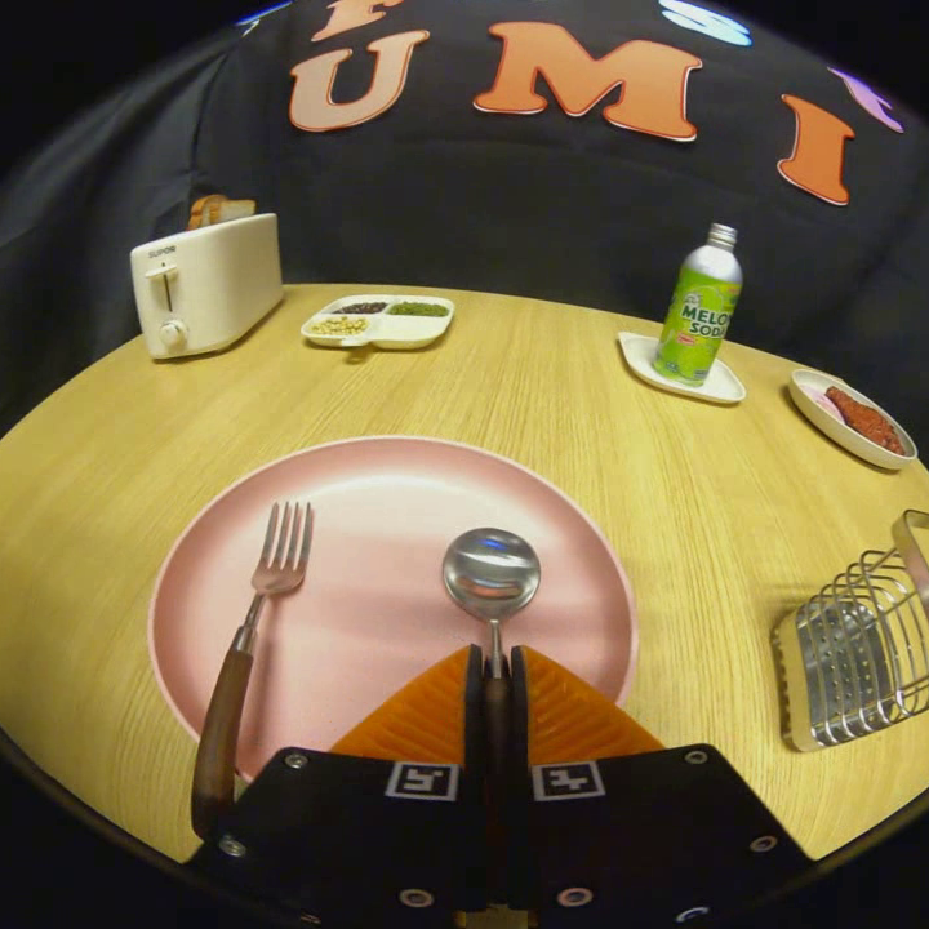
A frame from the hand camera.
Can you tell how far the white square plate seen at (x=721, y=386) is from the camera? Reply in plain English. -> I'd say 39.8 centimetres.
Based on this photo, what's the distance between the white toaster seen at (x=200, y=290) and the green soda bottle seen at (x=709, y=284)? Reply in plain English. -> About 47.7 centimetres.
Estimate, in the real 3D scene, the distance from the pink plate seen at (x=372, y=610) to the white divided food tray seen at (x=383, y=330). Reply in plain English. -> Just about 32.1 centimetres.
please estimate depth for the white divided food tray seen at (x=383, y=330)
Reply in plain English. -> It's about 38.1 centimetres away.
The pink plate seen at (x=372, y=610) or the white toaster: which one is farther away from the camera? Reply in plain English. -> The white toaster is the more distant one.
